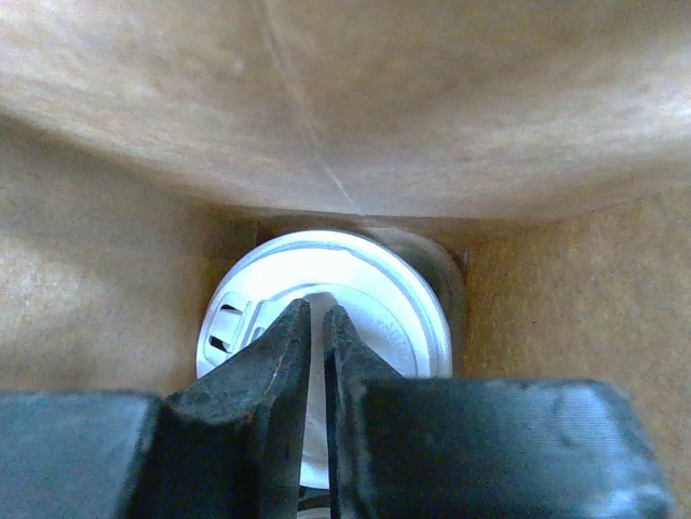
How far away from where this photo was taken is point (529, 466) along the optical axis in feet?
0.102

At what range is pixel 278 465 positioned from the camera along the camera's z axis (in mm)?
87

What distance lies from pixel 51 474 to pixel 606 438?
3.8 centimetres

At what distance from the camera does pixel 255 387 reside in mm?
81

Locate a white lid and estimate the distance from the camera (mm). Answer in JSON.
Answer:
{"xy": [390, 292], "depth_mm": 158}

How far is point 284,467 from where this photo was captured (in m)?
0.097

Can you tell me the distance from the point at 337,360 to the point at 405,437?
0.064 meters

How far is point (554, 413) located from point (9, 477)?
3.8 cm

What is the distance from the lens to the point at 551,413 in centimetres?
3.3

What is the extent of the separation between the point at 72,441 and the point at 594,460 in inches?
1.40

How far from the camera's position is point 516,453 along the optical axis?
0.032m

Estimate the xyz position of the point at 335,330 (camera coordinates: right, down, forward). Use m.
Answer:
(-0.003, 0.018, 0.118)

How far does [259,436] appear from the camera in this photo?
0.068 m

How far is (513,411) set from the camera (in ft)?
0.110

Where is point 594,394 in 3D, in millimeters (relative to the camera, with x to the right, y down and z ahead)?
(19, 10, 35)
